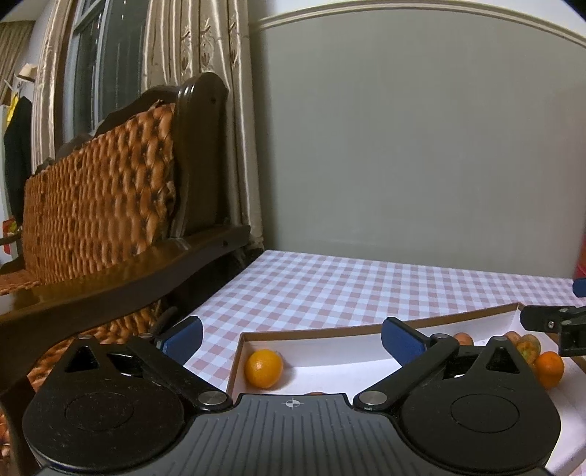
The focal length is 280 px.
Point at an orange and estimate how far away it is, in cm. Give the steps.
Location: (264, 368)
Edges: (244, 363), (282, 374)
Size in the image = sqrt((282 - 244)**2 + (374 - 363)**2) = 40 px
True size ~ 3.5 cm
Depth = focal length * true size / size in the image = 280 * 3.5 / 40 = 24.5 cm
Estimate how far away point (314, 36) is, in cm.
45.3
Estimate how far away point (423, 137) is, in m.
0.45
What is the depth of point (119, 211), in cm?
51.5
